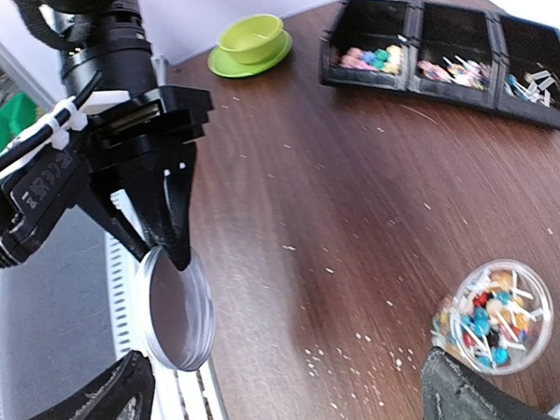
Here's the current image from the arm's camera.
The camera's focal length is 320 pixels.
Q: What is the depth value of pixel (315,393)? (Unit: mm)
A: It's 277mm away.
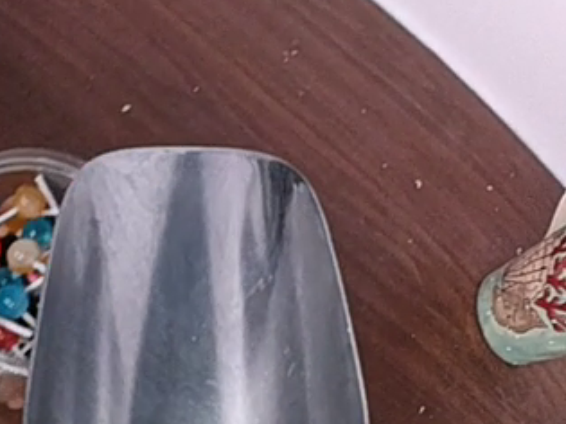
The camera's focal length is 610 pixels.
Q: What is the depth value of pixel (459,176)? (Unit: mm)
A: It's 493mm away.
